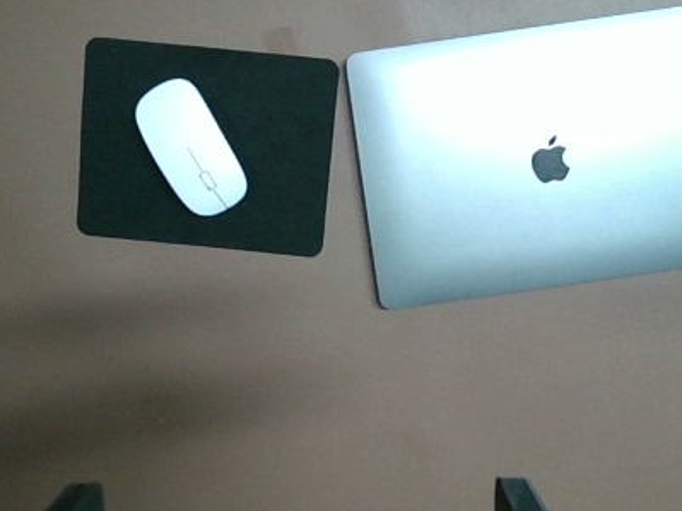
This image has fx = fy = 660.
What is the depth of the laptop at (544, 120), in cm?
53.7
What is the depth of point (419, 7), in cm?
52.9
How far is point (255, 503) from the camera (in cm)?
58.4
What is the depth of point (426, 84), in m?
0.532
